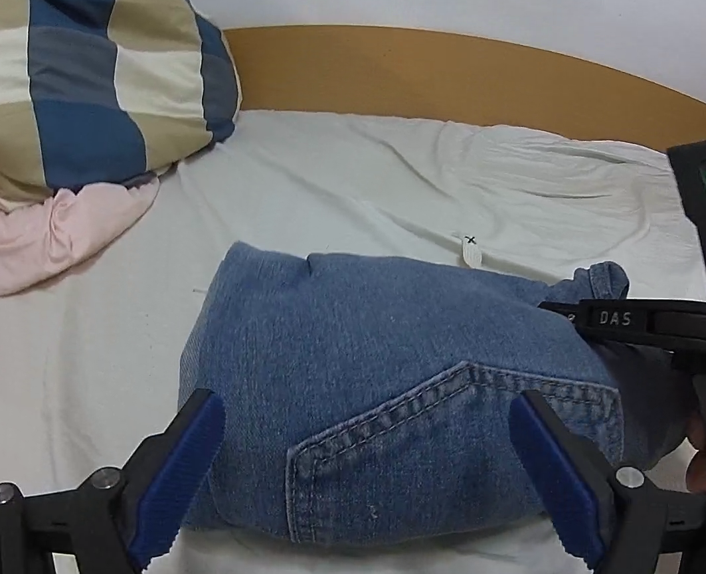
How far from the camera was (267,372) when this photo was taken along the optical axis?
14.5cm

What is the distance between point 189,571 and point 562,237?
0.48 meters

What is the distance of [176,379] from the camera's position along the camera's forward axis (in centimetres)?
25.4

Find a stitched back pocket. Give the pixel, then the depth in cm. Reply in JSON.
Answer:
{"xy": [428, 442], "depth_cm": 13.4}

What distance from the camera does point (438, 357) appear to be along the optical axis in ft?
0.49

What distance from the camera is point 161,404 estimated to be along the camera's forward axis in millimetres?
234

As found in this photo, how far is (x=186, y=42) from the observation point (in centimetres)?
59.2

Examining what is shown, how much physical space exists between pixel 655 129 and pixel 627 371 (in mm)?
1012

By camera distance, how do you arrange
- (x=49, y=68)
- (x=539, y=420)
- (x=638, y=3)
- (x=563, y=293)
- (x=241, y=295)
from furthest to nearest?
(x=638, y=3) > (x=49, y=68) > (x=563, y=293) > (x=241, y=295) > (x=539, y=420)

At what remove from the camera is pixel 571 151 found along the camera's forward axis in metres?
0.76

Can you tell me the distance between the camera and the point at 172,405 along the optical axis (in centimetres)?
23.4

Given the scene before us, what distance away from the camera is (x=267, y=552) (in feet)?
0.54

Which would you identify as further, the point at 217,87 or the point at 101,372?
the point at 217,87

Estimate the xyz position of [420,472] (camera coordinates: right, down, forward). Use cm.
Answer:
(2.3, 6.5, 13.2)

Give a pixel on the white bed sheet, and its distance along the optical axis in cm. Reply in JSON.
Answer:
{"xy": [49, 396], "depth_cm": 22.4}

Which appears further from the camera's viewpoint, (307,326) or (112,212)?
(112,212)

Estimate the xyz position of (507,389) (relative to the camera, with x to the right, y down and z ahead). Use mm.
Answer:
(58, 39, 142)

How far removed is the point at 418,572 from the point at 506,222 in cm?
40.5

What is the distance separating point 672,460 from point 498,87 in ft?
2.82

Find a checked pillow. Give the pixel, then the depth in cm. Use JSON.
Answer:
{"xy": [82, 70], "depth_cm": 42.0}
